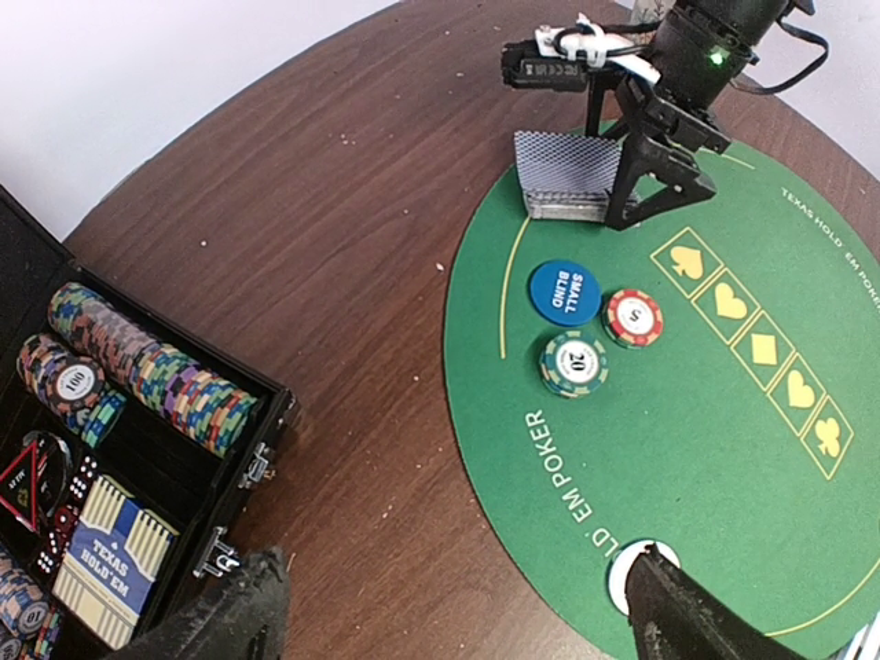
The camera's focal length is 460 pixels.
1. I'd like the distance from the camera to the blue chip.
Roughly 11.7 inches.
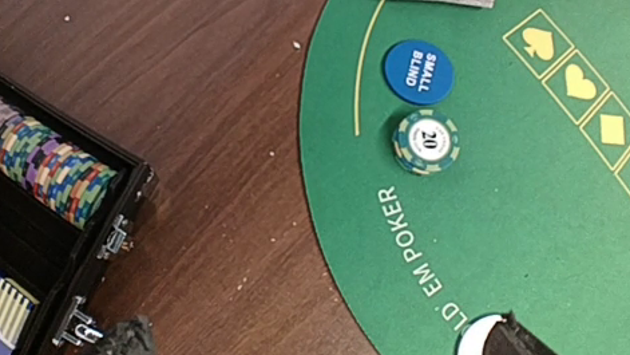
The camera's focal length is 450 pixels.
2. I'd like the distance from the camera to the blue chip.
Roughly 11.8 inches.
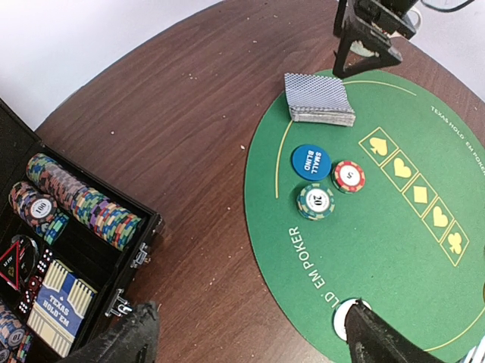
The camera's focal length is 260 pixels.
3. I'd like the distance from the camera to the blue chip.
Roughly 11.8 inches.
